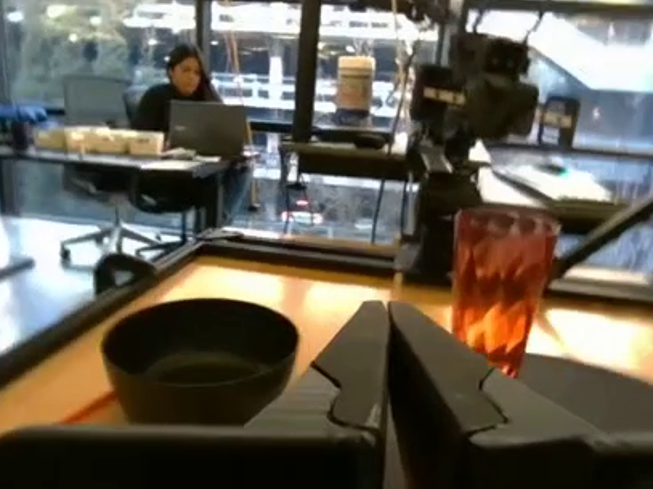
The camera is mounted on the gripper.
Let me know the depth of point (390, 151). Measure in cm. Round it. 112 cm.
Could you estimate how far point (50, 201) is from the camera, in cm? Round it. 362 cm.
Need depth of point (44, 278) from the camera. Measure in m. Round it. 2.96 m.
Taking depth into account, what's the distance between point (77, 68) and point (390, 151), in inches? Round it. 125 in.
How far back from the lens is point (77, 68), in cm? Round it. 350 cm.
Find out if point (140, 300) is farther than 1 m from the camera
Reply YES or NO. NO.
